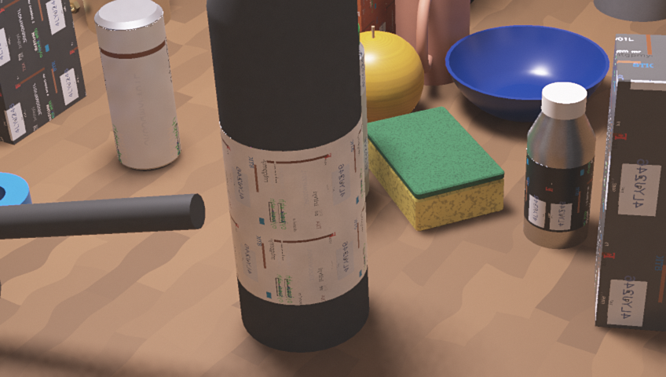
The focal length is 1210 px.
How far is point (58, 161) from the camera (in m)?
1.012
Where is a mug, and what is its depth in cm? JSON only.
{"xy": [433, 32], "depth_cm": 106.3}
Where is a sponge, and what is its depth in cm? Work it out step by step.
Pixel: (433, 168)
Endpoints: (379, 181), (487, 153)
Size in pixels = √((487 - 379)² + (181 - 153)²) = 112 px
Real size ≈ 8.8 cm
Distance = focal length · real size / size in pixels = 1210 · 8.8 / 112 = 95.1 cm
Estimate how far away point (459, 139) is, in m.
0.943
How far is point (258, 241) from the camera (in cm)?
75.3
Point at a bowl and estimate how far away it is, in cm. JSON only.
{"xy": [522, 67], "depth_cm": 108.8}
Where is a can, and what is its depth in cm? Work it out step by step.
Pixel: (138, 83)
Endpoints: (106, 89), (171, 80)
Size in pixels = √((171 - 106)² + (89 - 80)²) = 66 px
Real size ≈ 5.2 cm
Distance = focal length · real size / size in pixels = 1210 · 5.2 / 66 = 95.3 cm
